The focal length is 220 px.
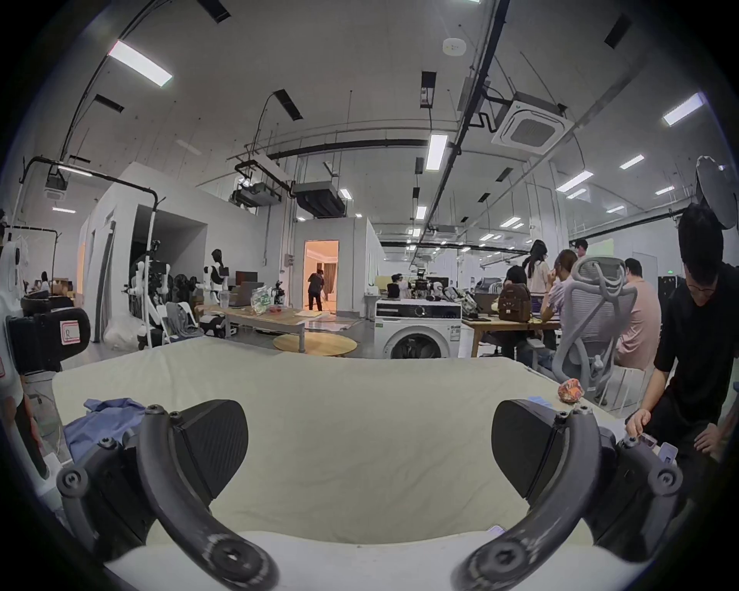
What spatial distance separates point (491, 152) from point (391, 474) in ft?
24.403

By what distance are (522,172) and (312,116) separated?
655.3 cm

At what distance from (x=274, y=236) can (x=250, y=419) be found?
6.216 meters

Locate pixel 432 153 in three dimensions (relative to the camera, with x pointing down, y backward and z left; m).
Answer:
(-2.539, -3.269, -1.129)

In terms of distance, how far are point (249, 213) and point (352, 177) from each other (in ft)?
12.282

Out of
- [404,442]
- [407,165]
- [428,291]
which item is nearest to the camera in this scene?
[404,442]

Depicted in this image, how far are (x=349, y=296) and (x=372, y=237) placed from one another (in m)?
2.161

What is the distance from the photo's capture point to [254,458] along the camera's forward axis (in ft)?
1.087

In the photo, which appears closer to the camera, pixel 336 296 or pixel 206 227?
pixel 206 227

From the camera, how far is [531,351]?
1164mm

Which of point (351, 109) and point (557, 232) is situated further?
point (557, 232)

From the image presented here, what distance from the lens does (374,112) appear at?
12.987 feet

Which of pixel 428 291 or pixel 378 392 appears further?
pixel 428 291

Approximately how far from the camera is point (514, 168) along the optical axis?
17.428ft

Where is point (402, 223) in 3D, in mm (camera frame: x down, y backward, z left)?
(-2874, -8283, -1315)

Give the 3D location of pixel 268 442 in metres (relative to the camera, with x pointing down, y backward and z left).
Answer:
(0.337, -0.395, 0.232)

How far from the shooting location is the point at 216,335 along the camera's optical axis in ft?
10.144

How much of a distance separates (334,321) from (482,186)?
713.8cm

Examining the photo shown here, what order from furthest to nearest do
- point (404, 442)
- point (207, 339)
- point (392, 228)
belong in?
1. point (392, 228)
2. point (207, 339)
3. point (404, 442)

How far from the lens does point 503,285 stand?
1.914 metres

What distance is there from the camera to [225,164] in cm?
501.2

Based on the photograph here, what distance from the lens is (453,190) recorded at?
295.11 inches

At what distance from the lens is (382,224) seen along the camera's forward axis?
325.36 inches
